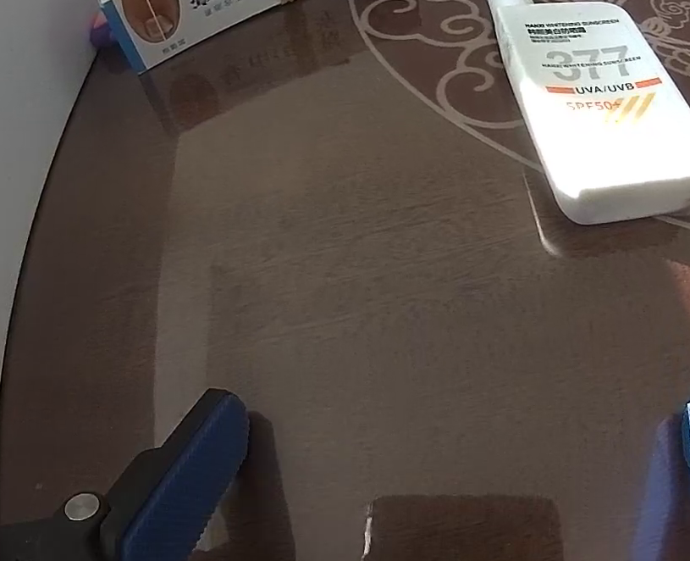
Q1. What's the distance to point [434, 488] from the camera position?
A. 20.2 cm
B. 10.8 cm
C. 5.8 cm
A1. B

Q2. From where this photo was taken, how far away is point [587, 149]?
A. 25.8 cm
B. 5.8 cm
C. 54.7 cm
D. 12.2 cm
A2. D

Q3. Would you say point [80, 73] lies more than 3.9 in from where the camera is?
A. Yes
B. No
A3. A

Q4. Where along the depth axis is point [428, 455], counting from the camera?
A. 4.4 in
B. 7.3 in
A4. A

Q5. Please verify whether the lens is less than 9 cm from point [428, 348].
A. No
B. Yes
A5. A

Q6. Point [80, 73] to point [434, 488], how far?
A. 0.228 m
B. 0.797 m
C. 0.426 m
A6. A

